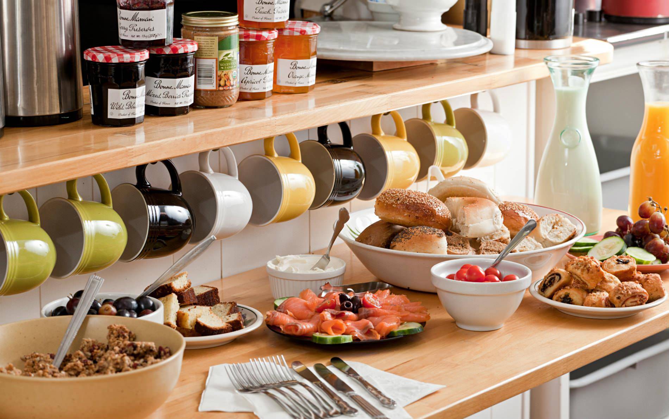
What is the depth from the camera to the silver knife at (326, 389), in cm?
210.4
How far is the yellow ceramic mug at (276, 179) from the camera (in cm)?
246.9
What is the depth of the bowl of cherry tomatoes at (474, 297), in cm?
227.0
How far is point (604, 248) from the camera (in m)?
2.528
